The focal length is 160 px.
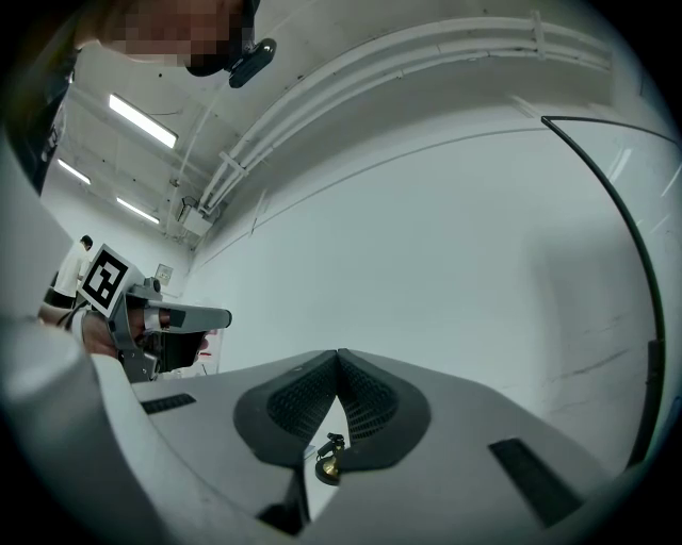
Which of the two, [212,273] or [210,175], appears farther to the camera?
[210,175]

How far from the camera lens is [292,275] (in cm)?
93.1

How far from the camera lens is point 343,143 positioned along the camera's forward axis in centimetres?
134.5

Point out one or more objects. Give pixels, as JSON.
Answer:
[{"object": "bell", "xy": [330, 461]}]

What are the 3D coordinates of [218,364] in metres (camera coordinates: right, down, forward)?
(-1.056, 0.830, 1.082)

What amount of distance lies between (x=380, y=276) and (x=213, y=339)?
1.501 metres

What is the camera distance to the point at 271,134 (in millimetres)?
1213

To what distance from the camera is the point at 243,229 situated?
1.816 metres

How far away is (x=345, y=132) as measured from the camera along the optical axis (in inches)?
56.63

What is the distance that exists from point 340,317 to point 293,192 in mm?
1303

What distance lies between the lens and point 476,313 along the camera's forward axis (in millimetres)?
393

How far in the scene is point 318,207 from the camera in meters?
1.065

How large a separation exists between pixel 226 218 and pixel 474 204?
3712 mm

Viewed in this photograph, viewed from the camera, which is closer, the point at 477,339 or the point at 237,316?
the point at 477,339

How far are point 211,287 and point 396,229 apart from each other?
2.339 m

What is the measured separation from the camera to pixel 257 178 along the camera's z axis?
257.6 cm

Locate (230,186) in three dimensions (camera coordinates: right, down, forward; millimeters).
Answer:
(-1509, -1140, 1822)

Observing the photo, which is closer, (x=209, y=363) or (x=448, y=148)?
(x=448, y=148)
